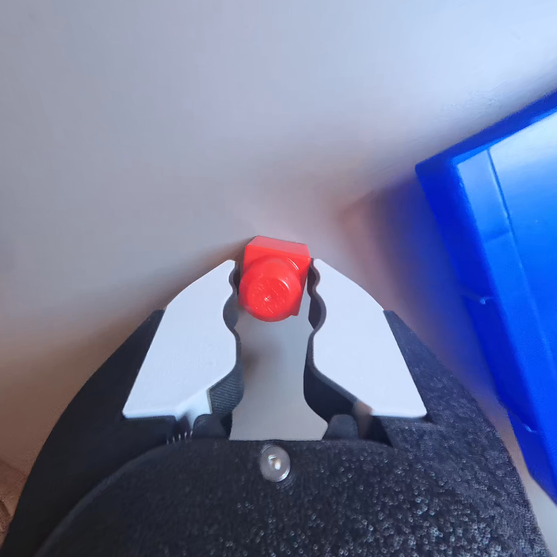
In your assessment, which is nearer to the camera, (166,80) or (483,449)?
(483,449)

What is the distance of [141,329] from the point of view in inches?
3.33

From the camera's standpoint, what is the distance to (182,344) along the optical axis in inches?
3.13

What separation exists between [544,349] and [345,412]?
0.110 m

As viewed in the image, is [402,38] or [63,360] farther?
[63,360]

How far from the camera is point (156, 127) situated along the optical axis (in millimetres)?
146

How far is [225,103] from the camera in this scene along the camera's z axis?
14.1cm

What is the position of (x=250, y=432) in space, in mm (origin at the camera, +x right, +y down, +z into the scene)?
(-22, 120, 202)

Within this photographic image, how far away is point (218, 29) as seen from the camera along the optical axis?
0.431 feet

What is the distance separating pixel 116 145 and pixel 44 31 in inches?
2.43

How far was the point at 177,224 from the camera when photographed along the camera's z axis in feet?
0.526

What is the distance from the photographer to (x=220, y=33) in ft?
0.434

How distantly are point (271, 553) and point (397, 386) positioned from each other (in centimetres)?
4.5

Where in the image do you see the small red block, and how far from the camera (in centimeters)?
(270,294), 10.7 centimeters

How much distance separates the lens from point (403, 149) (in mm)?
143

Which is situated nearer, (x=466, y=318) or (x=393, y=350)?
(x=393, y=350)

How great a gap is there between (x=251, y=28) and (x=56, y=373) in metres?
0.260

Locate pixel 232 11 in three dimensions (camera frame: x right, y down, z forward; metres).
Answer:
(-0.023, -0.131, 0.129)
